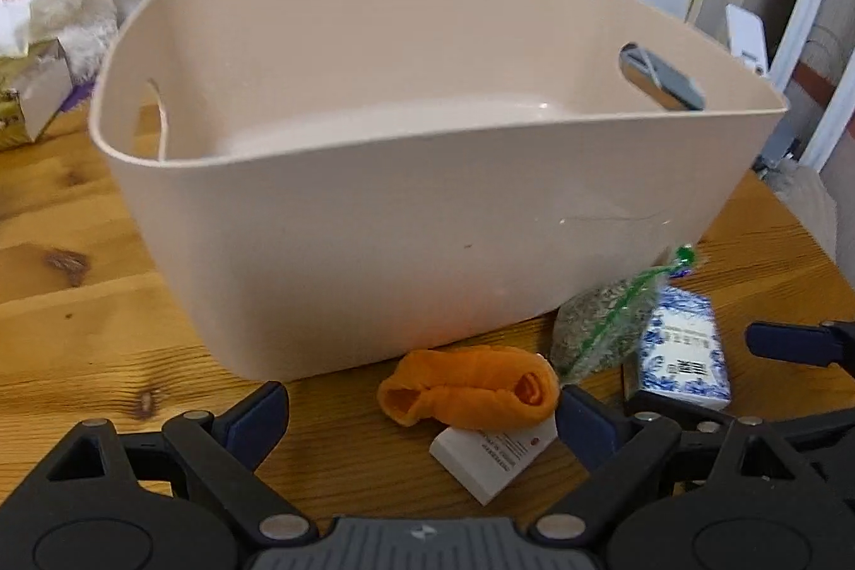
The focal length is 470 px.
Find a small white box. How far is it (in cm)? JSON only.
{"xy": [496, 456], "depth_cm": 16.0}
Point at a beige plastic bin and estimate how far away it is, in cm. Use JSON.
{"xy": [398, 219], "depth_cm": 12.0}
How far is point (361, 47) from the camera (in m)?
0.28
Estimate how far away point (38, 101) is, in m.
0.28
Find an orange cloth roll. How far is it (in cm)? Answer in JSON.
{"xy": [471, 386], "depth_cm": 16.3}
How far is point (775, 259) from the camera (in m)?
0.28
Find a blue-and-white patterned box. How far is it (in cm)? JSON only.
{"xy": [682, 358], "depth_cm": 18.6}
